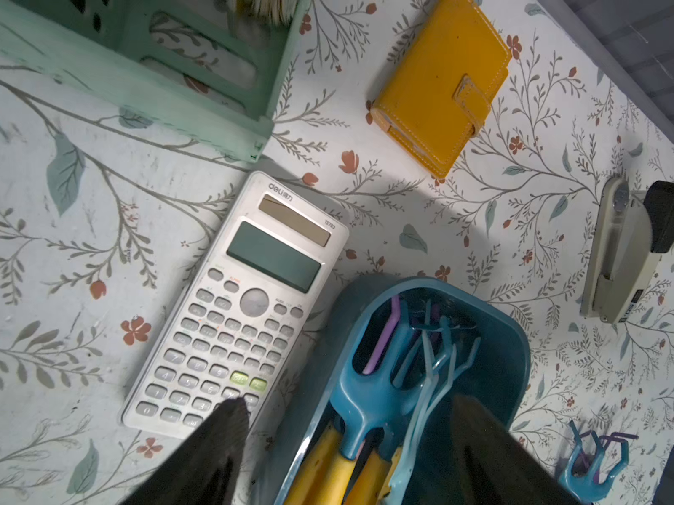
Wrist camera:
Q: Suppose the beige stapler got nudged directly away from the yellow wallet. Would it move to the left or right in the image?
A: Right
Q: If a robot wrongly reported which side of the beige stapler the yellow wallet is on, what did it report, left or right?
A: Right
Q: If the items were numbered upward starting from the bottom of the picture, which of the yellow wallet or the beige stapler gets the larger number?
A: The yellow wallet
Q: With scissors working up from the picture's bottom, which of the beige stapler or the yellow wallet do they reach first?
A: The beige stapler
